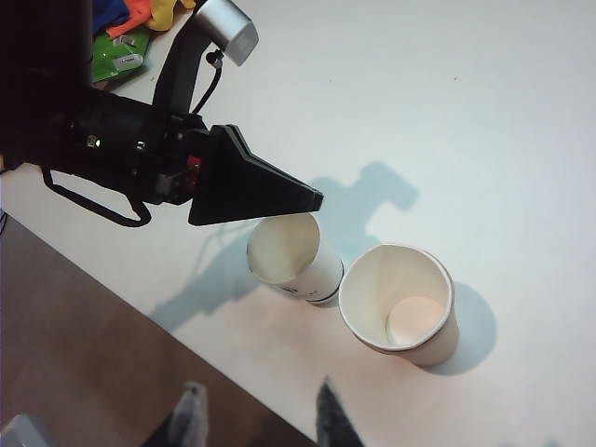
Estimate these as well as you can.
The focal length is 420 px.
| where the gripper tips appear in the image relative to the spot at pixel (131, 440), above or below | above |
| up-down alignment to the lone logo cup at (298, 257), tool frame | 0.17 m down |
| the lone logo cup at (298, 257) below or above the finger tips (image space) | above |
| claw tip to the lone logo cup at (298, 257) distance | 0.32 m |
